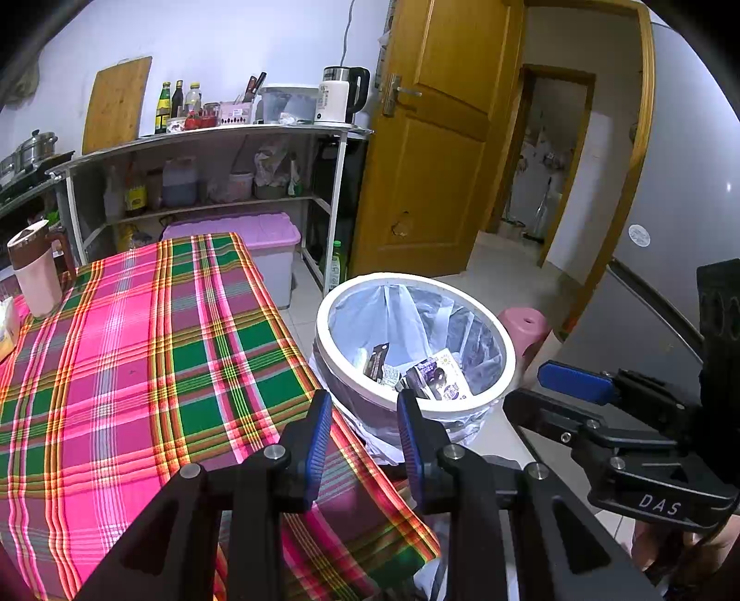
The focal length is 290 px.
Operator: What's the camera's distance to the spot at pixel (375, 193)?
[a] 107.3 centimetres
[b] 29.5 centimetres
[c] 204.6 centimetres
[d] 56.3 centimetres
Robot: [a] 107.3 centimetres
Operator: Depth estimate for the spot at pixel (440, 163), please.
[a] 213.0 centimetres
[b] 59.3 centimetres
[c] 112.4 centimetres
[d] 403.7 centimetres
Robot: [c] 112.4 centimetres
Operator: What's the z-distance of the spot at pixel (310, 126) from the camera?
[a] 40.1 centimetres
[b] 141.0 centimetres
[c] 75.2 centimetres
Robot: [c] 75.2 centimetres
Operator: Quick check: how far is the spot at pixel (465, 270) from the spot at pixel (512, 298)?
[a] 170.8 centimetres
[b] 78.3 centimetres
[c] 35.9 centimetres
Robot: [c] 35.9 centimetres
